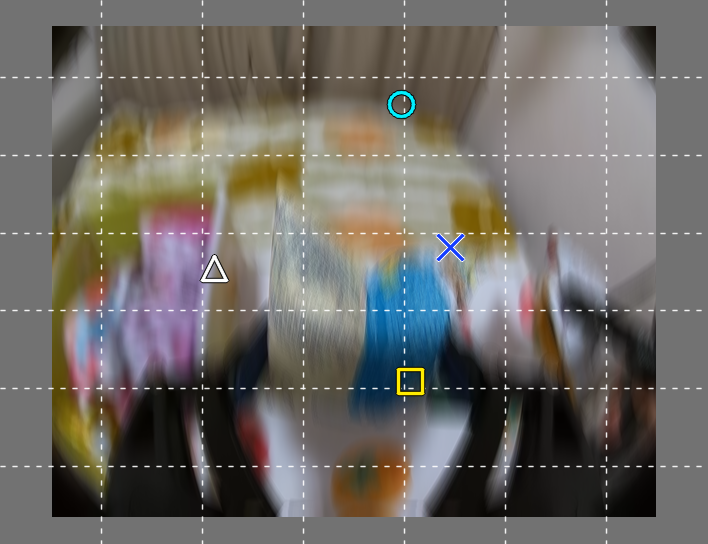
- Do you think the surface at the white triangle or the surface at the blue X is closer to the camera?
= surface at the white triangle
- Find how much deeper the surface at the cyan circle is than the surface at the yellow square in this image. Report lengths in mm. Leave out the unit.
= 993
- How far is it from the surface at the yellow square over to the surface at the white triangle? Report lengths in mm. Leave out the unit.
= 166
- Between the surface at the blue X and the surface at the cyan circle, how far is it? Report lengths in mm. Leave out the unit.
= 962
